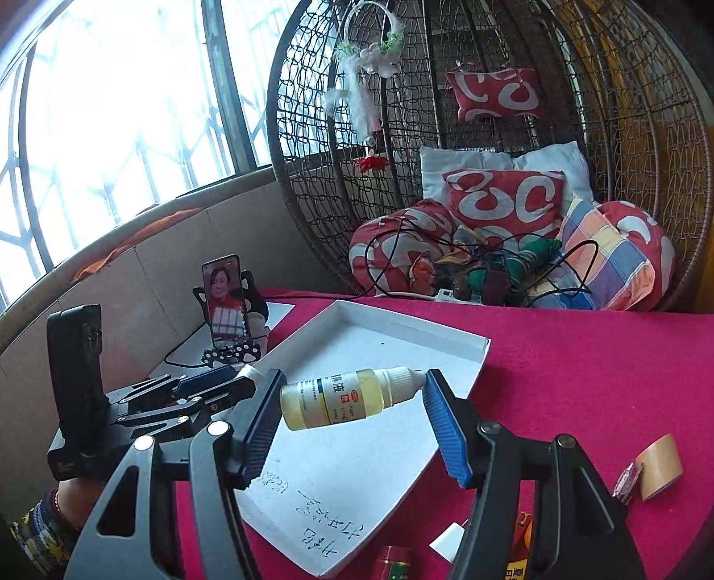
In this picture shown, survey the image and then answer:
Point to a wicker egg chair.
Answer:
(625,134)

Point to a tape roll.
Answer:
(661,466)

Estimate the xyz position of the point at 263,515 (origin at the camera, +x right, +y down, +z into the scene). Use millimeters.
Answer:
(-91, 216, 203)

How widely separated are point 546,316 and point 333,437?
1.141 feet

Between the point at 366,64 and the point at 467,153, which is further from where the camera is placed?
the point at 467,153

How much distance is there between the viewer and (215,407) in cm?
16.3

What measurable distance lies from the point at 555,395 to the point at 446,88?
3.152 feet

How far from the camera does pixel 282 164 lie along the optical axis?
20.87 inches

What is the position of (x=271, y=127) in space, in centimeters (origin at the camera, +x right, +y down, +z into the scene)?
(-18.0, -37.9, 49.6)

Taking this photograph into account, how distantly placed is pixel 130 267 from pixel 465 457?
1.941ft

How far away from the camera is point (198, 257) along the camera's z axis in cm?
54.8

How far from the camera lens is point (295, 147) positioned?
1.865ft

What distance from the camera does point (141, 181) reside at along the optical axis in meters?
0.531

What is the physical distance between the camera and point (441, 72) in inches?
26.29

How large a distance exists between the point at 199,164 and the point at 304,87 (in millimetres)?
401

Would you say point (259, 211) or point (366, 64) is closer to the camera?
point (366, 64)

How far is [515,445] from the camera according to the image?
61 mm

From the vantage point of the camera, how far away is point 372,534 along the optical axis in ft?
0.502

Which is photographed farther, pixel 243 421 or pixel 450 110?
pixel 450 110
